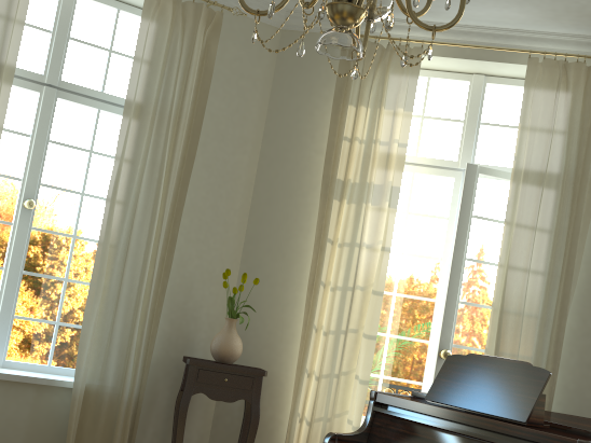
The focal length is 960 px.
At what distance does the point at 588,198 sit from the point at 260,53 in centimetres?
245

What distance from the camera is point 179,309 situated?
6.39 metres

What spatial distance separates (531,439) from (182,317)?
2931 mm

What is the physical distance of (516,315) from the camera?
5943 millimetres

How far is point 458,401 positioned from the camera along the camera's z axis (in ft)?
15.1

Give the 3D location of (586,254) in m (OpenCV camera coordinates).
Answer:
(1.86, 0.21, 6.10)

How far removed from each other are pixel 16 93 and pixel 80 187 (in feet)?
2.37

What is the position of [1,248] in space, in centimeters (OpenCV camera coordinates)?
(-187, 17, 611)

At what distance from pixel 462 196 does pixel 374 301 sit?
910 millimetres

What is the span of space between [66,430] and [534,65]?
3785 millimetres

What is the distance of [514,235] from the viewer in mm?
5980

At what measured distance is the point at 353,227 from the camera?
248 inches

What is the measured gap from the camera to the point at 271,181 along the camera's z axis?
667cm

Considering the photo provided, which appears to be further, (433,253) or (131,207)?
(433,253)

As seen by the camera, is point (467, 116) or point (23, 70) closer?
point (23, 70)

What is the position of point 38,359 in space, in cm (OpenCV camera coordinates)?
(-167, 90, 622)

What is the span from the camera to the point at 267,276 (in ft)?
21.5

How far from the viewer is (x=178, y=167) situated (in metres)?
6.25

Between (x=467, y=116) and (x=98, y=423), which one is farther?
(x=467, y=116)

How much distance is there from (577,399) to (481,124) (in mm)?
1999

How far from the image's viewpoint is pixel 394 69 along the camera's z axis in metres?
6.39
